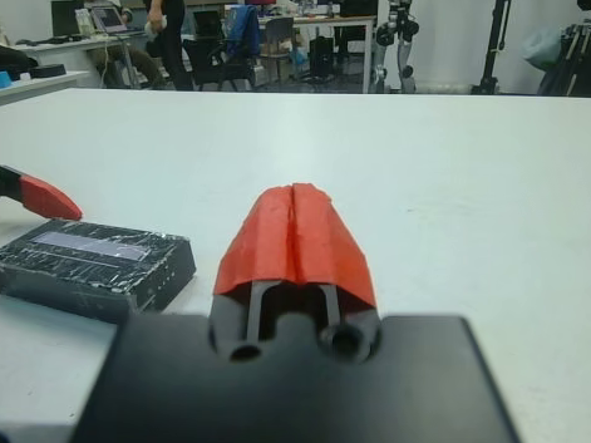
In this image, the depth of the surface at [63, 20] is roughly 91.4 inches.
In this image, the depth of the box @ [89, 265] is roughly 8.1 inches.
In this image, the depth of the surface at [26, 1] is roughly 90.3 inches.
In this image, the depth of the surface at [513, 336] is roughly 7.1 inches.
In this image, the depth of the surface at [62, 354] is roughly 7.2 inches.
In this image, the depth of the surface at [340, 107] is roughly 23.1 inches.
